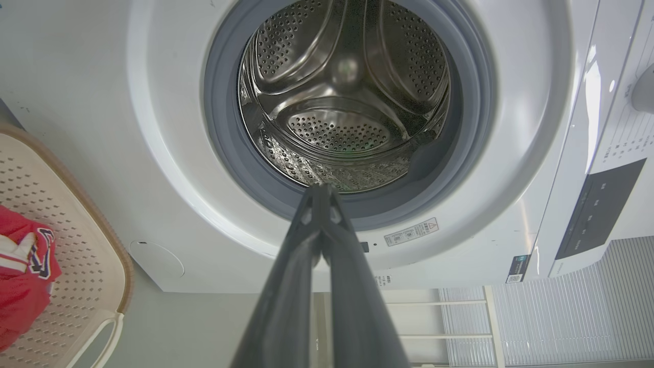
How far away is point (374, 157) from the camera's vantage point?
0.77m

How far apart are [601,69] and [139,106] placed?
0.51m

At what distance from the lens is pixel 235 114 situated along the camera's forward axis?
0.37m

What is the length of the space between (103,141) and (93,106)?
0.05 m

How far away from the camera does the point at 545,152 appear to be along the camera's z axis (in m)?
0.28

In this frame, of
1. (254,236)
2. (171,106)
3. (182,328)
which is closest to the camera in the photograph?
(171,106)

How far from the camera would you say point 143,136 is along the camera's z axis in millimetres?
328

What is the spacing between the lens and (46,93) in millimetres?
310

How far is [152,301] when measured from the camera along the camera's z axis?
0.55m

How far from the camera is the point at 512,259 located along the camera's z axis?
0.37 meters

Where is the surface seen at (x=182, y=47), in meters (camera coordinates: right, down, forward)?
(-0.162, -0.149, 0.281)

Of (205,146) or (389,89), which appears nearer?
(205,146)

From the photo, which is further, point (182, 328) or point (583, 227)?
point (182, 328)

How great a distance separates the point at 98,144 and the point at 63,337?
0.27 m

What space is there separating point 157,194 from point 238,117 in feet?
0.56

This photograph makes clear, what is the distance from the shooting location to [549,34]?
0.745 ft

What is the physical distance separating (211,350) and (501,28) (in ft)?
3.02

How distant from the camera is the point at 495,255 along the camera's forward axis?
37.1 centimetres

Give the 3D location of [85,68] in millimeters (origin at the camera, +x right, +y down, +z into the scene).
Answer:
(-283, -131, 285)

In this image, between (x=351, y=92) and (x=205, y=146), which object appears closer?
(x=205, y=146)

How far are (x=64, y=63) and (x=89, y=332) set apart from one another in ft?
1.14

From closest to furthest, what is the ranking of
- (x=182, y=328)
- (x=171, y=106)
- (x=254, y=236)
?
(x=171, y=106)
(x=254, y=236)
(x=182, y=328)

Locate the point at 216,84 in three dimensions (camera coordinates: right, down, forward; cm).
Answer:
(-13.0, -11.3, 30.0)
